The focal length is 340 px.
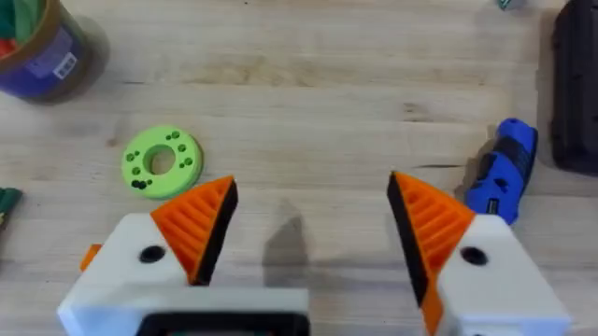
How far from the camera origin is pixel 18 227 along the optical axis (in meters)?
0.396

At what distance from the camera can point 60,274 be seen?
1.251 ft

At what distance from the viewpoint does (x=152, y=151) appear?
411 mm

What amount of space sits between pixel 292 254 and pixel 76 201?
0.265m

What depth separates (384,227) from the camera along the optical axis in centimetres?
39.7

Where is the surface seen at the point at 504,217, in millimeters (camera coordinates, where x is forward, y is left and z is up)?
(360, -212, -57)

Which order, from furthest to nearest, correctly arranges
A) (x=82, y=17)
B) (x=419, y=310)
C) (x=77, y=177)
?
(x=82, y=17)
(x=77, y=177)
(x=419, y=310)

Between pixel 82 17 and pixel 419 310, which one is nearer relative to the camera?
pixel 419 310

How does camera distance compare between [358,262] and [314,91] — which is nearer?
[358,262]

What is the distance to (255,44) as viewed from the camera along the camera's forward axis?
0.470 metres

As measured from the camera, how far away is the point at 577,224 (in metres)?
0.398

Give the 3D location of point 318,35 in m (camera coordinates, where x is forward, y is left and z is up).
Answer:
(0.474, -0.021, 0.178)

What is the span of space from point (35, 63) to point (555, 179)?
0.614 m

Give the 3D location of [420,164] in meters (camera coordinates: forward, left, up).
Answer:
(0.419, -0.144, -0.002)

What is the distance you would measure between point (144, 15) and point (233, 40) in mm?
136

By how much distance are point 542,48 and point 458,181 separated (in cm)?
23.4

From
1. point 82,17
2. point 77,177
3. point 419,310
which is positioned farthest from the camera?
point 82,17

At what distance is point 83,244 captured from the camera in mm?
391

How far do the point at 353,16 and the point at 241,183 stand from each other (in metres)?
0.283

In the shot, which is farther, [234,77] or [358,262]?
[234,77]

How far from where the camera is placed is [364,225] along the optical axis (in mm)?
398

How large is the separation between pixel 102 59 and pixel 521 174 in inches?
21.37

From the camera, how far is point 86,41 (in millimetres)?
447
